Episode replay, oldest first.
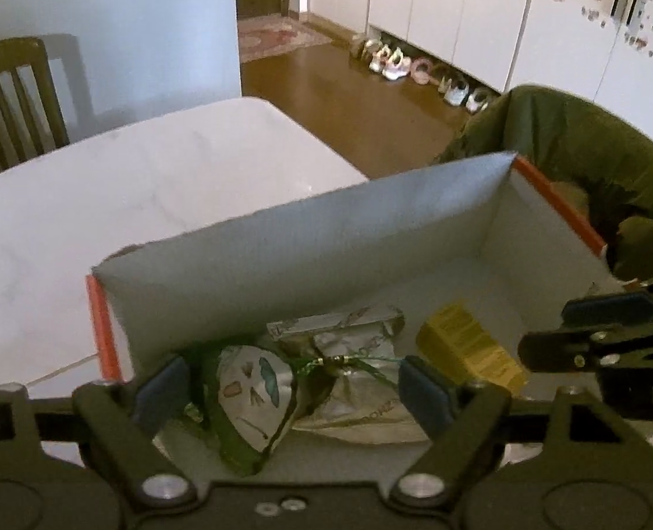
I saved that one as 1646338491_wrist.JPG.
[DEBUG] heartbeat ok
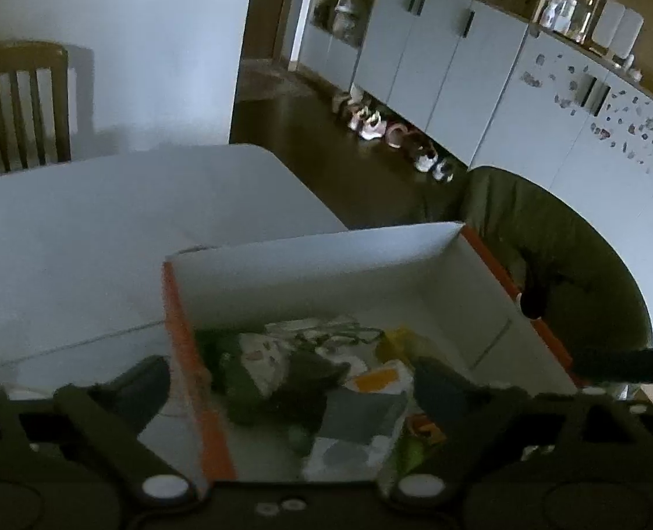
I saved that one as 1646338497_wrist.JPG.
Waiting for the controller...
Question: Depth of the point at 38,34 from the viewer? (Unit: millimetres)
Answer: about 782 millimeters

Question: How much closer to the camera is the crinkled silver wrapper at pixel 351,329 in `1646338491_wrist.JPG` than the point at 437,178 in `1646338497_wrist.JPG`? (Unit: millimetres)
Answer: 1870 millimeters

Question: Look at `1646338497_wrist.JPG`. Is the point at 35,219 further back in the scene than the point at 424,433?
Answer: yes

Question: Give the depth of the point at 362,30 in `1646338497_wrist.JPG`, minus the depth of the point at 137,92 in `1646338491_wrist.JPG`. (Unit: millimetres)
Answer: 1376 millimeters

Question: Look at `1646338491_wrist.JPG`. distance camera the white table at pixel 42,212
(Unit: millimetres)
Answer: about 378 millimeters

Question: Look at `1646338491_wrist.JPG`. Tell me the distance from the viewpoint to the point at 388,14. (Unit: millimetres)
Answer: about 1993 millimeters

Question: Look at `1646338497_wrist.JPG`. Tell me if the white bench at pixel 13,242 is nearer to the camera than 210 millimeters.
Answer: no

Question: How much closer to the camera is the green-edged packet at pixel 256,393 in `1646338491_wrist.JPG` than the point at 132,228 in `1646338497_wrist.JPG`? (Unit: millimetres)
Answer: 220 millimeters

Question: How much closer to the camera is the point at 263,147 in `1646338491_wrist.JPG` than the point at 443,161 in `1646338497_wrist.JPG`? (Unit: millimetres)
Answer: 1669 millimeters

